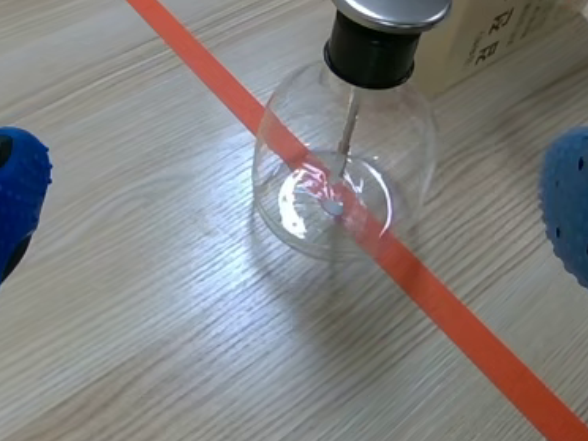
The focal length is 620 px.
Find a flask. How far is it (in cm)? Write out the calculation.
Location: (345, 136)
Edge pixels: (281, 83), (435, 132)
Apparent size = √((435 − 281)² + (132 − 83)²) = 162 px
Real size ≈ 7.8 cm
Depth = focal length × real size ÷ apparent size = 620 × 7.8 ÷ 162 = 29.9 cm
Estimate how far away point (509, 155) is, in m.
0.388
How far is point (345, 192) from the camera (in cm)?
30.1
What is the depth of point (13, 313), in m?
0.314
